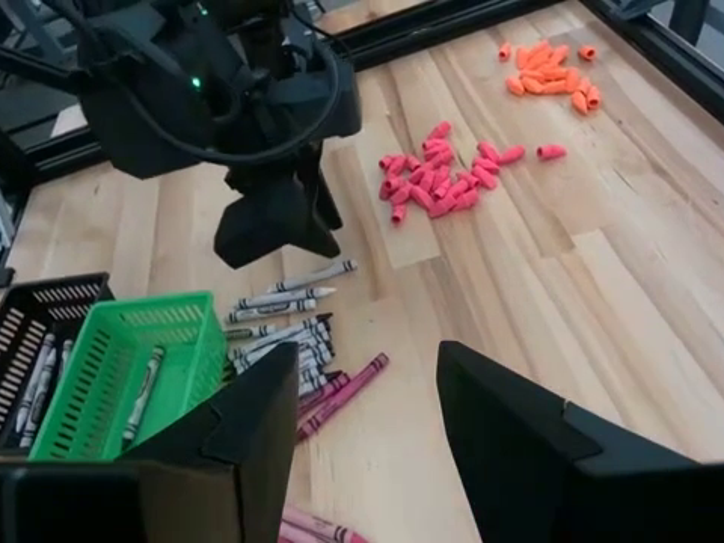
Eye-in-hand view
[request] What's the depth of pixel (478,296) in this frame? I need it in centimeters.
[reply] 37.8 cm.
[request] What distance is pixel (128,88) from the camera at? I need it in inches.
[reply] 8.8 in.
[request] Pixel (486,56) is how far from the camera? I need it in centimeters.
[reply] 56.0 cm.
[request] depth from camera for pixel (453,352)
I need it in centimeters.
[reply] 10.1 cm.
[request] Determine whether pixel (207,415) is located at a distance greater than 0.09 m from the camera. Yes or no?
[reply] No.
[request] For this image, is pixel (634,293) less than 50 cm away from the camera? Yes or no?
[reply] Yes.
